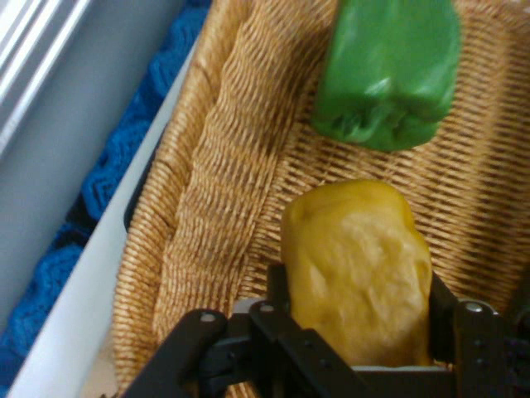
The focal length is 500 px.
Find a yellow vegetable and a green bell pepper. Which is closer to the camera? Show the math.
Yellow vegetable: at (356, 256), depth ≈ 15.4 cm
Green bell pepper: at (385, 91), depth ≈ 23.0 cm
Compare the depths: 15.4 < 23.0
Answer: yellow vegetable
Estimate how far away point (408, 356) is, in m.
0.144
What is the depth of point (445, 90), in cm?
23.1
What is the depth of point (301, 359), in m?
0.103
